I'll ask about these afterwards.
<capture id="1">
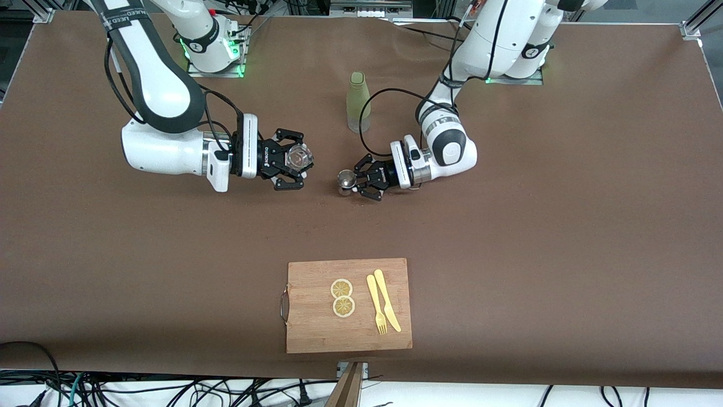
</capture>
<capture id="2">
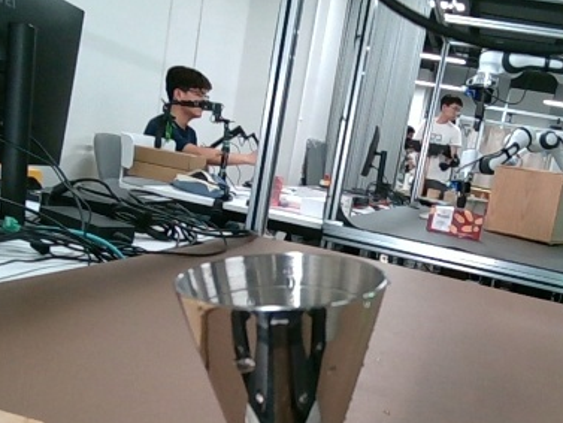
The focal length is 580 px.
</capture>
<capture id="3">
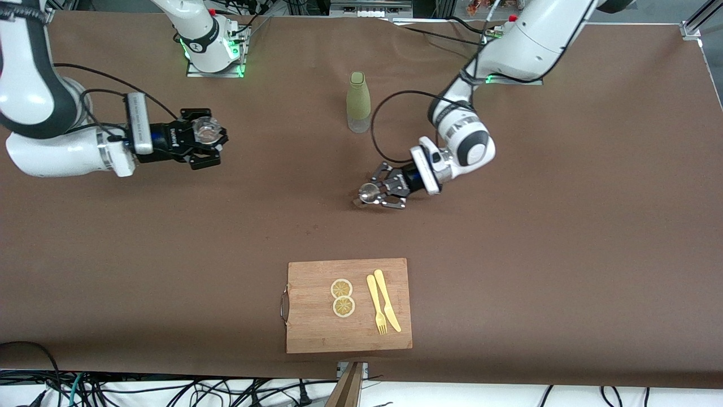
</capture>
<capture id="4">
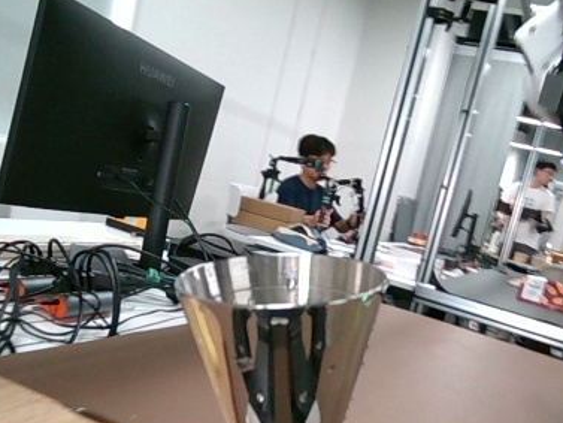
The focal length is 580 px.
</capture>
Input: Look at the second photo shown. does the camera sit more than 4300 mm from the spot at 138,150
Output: No.
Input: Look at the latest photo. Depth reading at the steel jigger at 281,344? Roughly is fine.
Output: 106 mm.
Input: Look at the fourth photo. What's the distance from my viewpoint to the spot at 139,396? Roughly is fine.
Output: 564 mm.
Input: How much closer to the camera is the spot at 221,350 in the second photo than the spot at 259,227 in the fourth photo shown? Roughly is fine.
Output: 2650 mm.
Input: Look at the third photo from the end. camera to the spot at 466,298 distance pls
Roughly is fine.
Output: 1074 mm.
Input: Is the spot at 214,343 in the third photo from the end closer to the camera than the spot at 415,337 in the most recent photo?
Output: Yes.
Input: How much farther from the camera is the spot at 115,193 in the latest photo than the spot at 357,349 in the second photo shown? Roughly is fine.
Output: 982 mm.
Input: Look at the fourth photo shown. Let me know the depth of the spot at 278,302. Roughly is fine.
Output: 137 mm.
